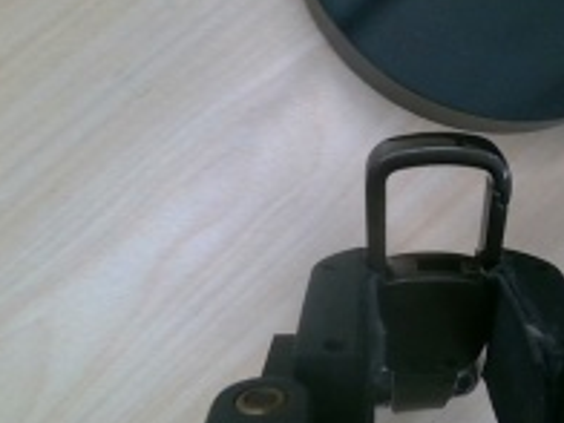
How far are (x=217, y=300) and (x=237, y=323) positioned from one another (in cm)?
1.1

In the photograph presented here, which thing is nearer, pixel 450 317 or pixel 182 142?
pixel 450 317

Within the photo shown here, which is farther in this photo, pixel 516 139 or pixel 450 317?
pixel 516 139

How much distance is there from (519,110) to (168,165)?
0.124 meters

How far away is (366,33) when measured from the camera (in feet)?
0.719

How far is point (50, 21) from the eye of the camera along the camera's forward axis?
0.755 ft

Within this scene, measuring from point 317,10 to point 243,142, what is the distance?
51 mm

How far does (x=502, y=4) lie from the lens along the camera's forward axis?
216mm

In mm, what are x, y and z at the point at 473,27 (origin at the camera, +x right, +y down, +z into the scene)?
(67, -64, 216)

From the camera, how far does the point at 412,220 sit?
0.714 ft

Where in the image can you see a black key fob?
[424, 329]

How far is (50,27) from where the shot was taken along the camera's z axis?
0.230 meters

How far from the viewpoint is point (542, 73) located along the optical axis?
0.703 feet

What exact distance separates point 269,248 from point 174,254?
0.108 ft

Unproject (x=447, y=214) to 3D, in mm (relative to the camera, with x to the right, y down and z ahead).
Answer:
(59, 1, 217)

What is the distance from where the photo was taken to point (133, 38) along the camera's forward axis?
0.228m

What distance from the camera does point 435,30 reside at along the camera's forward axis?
217mm

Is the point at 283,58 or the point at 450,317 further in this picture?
the point at 283,58
